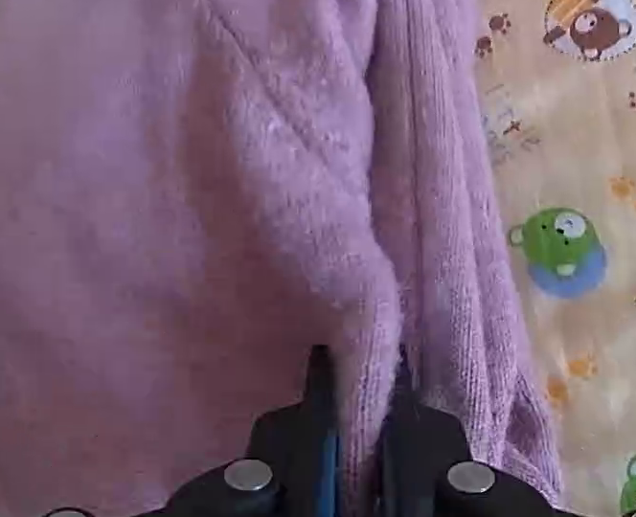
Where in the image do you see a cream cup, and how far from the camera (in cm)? no cream cup visible
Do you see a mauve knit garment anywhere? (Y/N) Y
